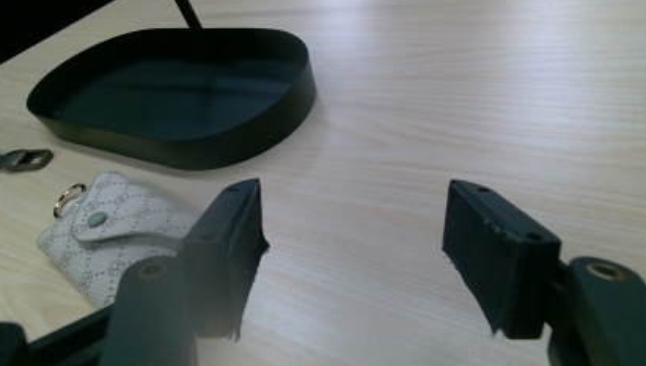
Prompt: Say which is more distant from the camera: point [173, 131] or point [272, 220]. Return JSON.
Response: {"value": "point [173, 131]"}

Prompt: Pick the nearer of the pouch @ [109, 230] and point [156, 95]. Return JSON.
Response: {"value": "pouch @ [109, 230]"}

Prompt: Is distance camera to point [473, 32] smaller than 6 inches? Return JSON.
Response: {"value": false}

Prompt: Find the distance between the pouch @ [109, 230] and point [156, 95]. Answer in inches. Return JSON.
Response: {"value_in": 7.5}

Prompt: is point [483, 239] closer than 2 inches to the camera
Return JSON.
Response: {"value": false}

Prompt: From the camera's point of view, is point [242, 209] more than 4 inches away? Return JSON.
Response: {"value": false}

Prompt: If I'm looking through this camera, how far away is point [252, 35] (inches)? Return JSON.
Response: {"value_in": 12.8}

